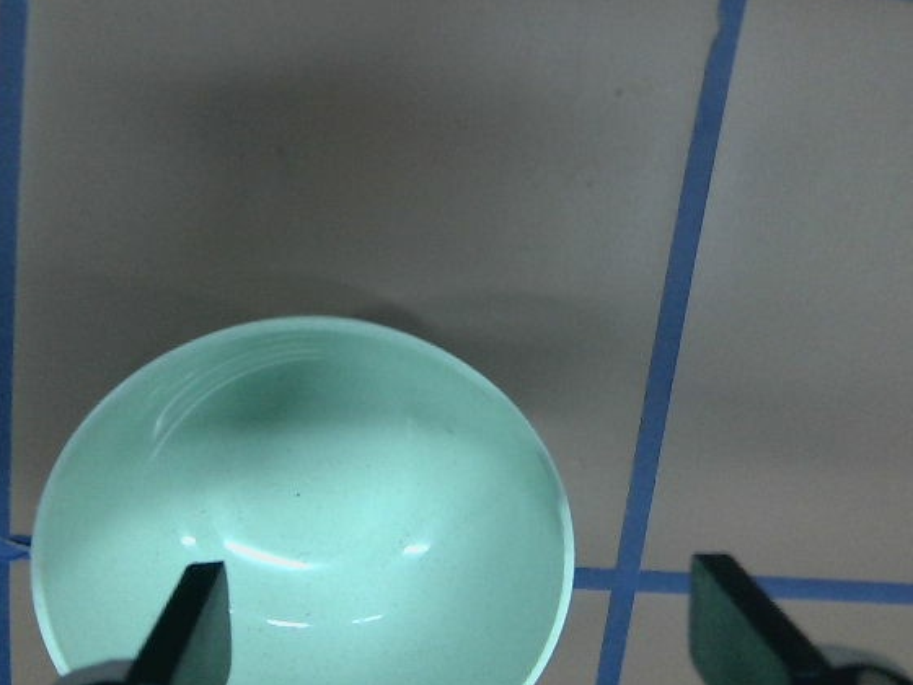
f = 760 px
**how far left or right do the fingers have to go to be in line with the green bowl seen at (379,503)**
0.019 metres to the left

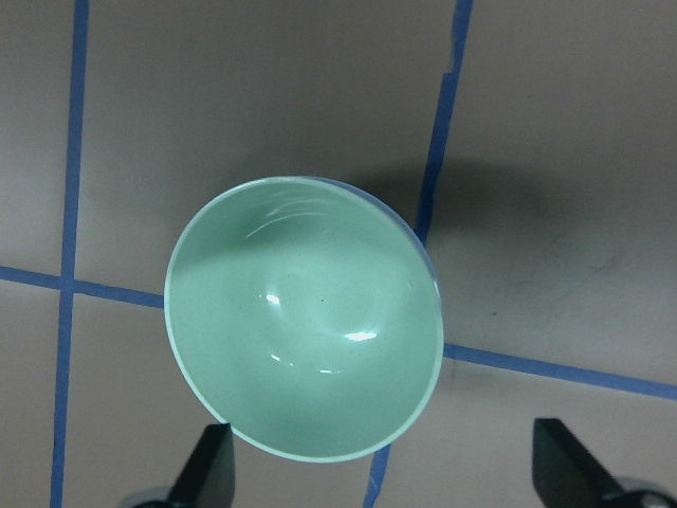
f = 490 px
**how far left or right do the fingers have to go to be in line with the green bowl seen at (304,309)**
0.038 metres to the left

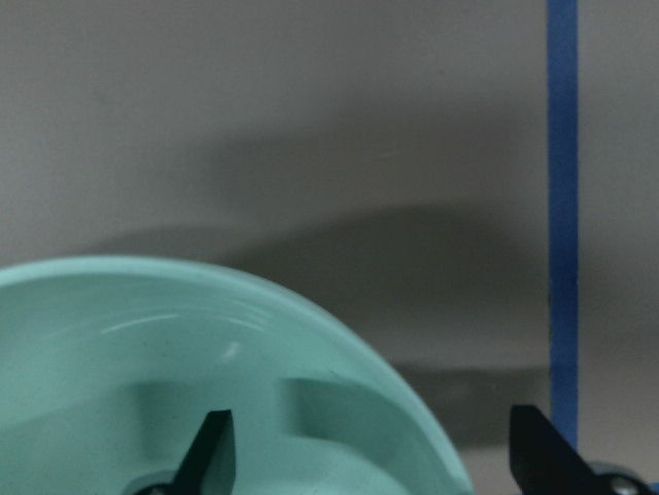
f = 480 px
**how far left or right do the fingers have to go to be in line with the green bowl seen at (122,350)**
0.080 metres to the left

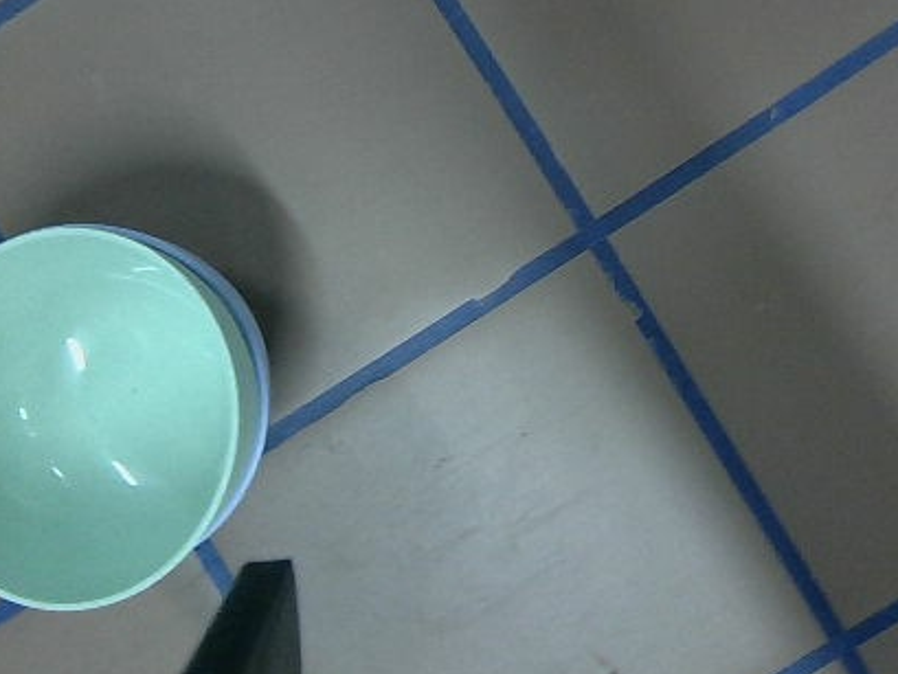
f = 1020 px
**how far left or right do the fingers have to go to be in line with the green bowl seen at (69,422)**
0.226 metres to the left

